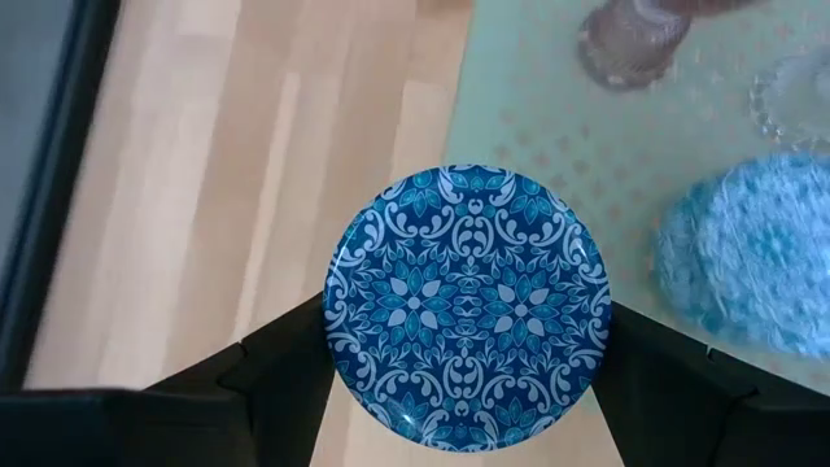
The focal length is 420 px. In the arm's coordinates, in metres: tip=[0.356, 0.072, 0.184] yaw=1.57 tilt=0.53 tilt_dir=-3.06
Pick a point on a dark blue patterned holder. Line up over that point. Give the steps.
Dark blue patterned holder: at (468, 302)
Going straight down, the gripper lands at: (457, 311)
Error right in the picture: about 0.002 m
Error up in the picture: about 0.002 m
Picture right, in the arm's axes = (cos(yaw), sin(yaw)) = (cos(1.57), sin(1.57)) = (0.001, 1.000)
Picture up, in the arm's axes = (-sin(yaw), cos(yaw)) = (-1.000, 0.001)
Move = error right * picture right + error up * picture up = 0.002 * (0.001, 1.000) + 0.002 * (-1.000, 0.001) = (-0.002, 0.002) m
Target = tip + move = (0.356, 0.072) + (-0.002, 0.002) = (0.354, 0.074) m
Length of the move = sqrt((-0.002)^2 + 0.002^2) = 0.003 m
Lined up to begin with (within 0.02 m)? 0.003 < 0.02, so yes
